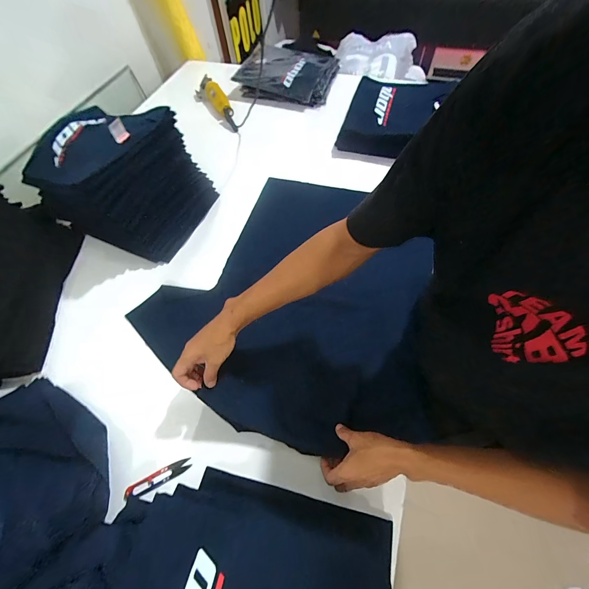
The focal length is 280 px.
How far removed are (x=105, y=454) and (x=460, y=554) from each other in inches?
55.23

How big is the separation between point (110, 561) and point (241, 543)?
20.1 cm

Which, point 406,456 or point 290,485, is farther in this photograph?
point 290,485

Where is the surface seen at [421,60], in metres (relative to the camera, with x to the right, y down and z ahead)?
(0.830, -1.532, 1.802)

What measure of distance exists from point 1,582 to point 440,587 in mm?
1385

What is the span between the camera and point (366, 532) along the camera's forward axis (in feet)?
1.50

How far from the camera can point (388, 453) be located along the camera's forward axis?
1.367ft

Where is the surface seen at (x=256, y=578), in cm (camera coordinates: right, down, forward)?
(-5.7, 42.2, 40.9)

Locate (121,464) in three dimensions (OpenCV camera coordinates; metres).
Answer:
(-0.328, 0.322, 0.521)

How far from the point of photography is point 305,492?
49.1 centimetres

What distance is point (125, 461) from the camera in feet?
1.72

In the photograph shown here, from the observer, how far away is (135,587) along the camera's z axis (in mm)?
417

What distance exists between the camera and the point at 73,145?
0.66 metres

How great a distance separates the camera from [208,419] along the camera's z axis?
24.43 inches

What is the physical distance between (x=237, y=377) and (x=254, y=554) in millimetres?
276

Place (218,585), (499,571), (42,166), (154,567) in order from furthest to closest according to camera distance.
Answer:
(499,571), (42,166), (154,567), (218,585)

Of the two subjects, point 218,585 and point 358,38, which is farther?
point 358,38

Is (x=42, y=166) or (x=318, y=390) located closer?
(x=318, y=390)

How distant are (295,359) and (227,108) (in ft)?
3.32

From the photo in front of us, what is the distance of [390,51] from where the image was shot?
115.3cm

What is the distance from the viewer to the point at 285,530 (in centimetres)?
45.5

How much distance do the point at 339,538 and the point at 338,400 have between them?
0.707 ft

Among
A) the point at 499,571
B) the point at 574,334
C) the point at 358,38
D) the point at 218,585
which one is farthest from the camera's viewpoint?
the point at 358,38
